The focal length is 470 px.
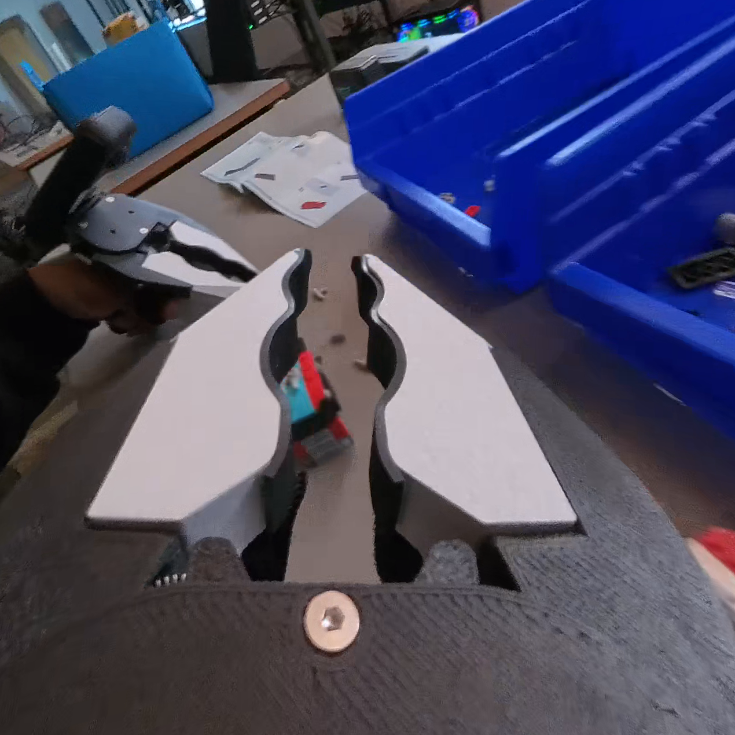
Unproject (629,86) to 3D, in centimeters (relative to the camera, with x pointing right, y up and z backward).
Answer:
(13.0, 14.2, -22.3)

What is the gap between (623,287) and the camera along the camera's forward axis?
0.703ft

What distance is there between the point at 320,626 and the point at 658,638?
3.9 cm

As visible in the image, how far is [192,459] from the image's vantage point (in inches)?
2.87

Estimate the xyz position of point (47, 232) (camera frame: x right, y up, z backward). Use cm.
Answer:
(-24.4, 10.5, -32.5)

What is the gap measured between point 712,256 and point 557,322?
8.6cm

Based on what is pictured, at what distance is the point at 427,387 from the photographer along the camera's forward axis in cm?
8.9

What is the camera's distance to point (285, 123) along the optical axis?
28.51 inches

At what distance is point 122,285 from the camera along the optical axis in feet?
1.139

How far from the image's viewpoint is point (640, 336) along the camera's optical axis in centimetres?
20.7

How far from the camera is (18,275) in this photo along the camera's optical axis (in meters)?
0.354

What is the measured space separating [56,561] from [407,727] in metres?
0.045

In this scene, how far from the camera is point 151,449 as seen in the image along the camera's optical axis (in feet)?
0.241

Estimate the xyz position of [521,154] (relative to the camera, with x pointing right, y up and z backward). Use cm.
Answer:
(7.5, 10.7, -22.1)

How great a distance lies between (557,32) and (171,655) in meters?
0.516

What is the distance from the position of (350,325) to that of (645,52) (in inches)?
14.60

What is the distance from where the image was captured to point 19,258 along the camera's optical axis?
54.92 inches
